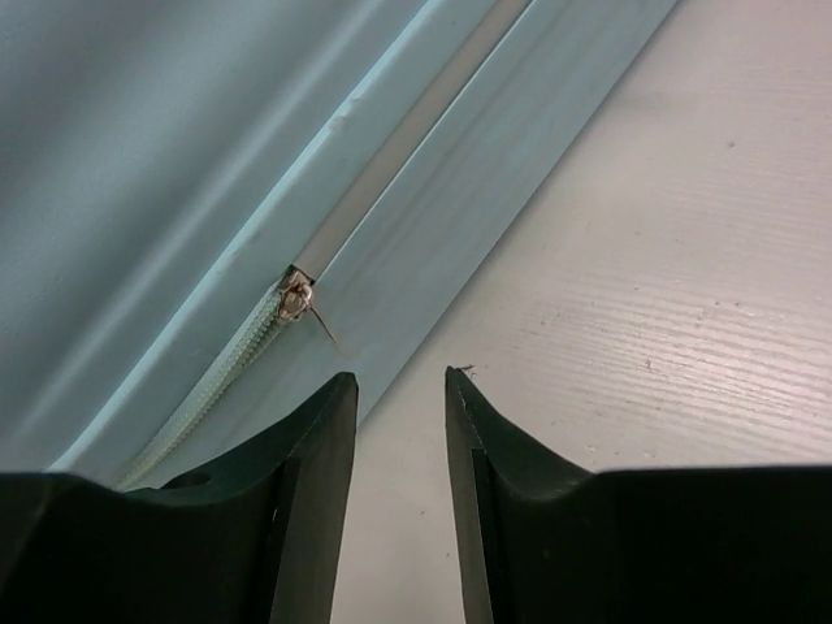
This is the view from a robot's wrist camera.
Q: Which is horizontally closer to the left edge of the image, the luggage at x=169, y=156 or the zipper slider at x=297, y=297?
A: the luggage
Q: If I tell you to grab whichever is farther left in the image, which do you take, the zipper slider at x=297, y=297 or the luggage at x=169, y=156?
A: the luggage
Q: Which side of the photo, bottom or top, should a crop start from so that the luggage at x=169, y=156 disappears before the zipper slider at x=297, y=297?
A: top
